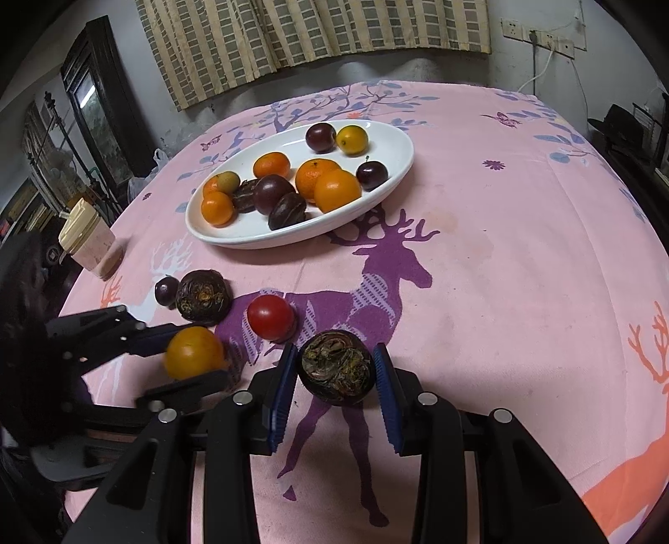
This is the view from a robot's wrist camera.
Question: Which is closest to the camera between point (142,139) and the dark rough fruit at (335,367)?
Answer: the dark rough fruit at (335,367)

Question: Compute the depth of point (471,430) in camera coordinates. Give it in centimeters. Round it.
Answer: 6 cm

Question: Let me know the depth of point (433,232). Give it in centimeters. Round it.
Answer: 19 cm

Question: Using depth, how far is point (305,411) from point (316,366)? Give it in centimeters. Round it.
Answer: 5 cm

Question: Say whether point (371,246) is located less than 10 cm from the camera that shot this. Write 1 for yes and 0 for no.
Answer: 0

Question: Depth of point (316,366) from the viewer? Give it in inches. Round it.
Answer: 4 in

